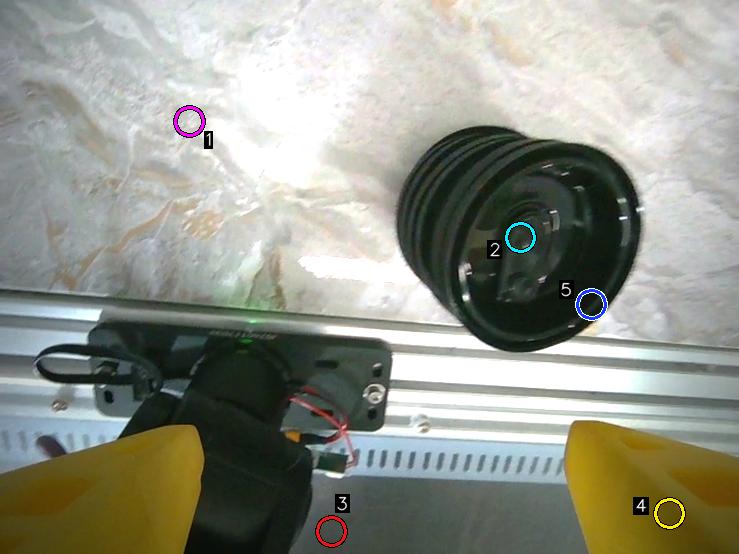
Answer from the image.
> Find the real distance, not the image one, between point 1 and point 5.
Approximately 231 mm
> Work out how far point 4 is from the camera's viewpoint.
Approximately 61 mm
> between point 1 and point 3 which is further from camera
Point 3
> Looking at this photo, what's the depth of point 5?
Approximately 202 mm
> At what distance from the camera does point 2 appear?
Approximately 197 mm
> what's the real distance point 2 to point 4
Approximately 146 mm
